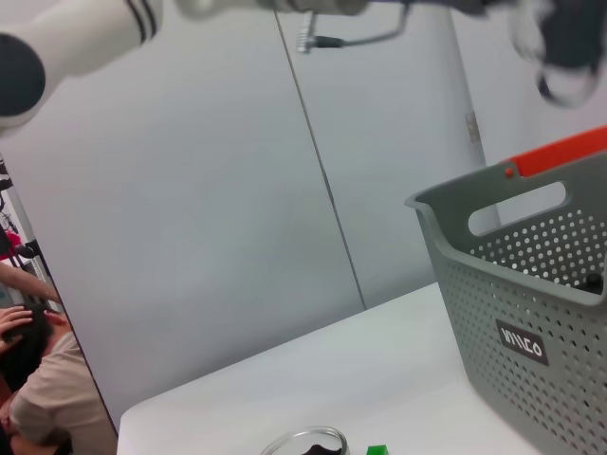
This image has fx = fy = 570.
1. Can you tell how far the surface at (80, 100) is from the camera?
approximately 75.9 cm
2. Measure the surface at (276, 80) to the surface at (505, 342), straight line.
approximately 52.7 cm
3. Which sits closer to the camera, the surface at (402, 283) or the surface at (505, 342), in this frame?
the surface at (505, 342)
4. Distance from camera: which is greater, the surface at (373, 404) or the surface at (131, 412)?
the surface at (131, 412)
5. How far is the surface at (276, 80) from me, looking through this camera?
approximately 82.0 cm
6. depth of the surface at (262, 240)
approximately 84.6 cm
